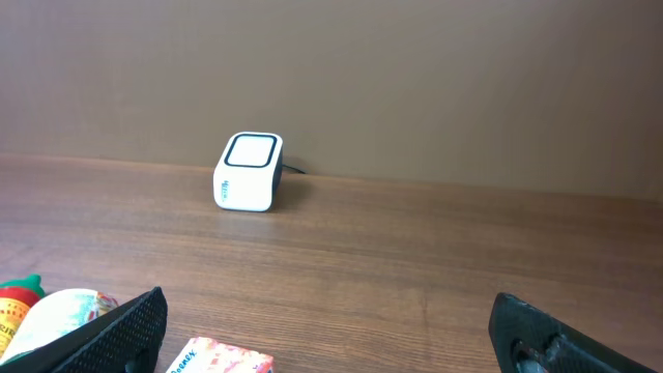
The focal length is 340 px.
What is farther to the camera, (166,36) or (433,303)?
(166,36)

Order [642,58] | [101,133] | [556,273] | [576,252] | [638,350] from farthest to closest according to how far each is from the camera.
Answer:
[101,133] → [642,58] → [576,252] → [556,273] → [638,350]

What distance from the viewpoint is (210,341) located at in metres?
0.268

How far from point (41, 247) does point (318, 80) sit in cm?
44.9

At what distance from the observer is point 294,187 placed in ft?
1.940

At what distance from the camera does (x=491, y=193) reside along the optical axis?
596 mm

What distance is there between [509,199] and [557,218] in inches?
3.04

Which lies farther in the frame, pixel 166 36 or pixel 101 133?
pixel 101 133

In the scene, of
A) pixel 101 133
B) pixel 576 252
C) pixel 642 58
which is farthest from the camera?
pixel 101 133

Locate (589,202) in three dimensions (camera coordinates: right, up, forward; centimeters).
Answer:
(45.3, -3.0, 57.6)

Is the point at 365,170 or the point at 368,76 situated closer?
the point at 368,76

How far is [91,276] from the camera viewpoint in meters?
0.370

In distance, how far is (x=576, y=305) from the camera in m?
0.359

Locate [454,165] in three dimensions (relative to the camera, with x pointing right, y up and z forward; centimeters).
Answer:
(22.6, 3.6, 60.2)

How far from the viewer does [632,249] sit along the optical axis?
17.99 inches

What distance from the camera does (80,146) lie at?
67.0 centimetres

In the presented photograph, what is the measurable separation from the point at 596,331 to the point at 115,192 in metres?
0.668

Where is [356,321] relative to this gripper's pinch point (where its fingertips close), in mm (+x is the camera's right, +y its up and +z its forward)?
(28, -99, 234)

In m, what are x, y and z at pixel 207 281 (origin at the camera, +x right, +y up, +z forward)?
(-0.133, -0.106, 0.370)

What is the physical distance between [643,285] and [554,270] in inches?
3.69

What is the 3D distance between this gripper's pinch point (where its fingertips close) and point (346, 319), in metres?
0.256

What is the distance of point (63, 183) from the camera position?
1.874 feet

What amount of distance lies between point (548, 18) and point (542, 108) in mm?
134

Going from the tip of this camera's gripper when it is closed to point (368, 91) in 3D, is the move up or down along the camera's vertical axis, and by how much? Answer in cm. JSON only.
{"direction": "up", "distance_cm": 19.1}

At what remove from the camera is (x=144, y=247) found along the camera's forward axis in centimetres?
42.2

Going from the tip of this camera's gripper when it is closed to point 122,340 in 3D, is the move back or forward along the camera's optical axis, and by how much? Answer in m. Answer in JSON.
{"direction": "back", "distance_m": 0.020}

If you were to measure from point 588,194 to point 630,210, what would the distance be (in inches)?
2.43
